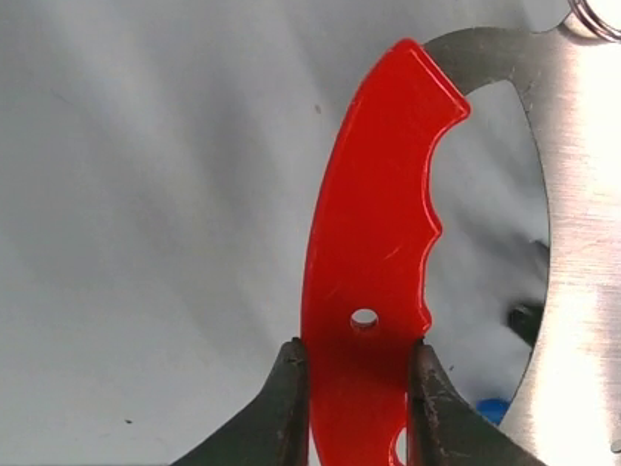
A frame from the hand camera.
the point at (49, 375) range from camera (millimeters) ... 228
the point at (170, 161) depth (from camera) (millimeters) ... 213
Euclidean distance the point at (93, 230) to the point at (49, 375) (millimeters) ... 55
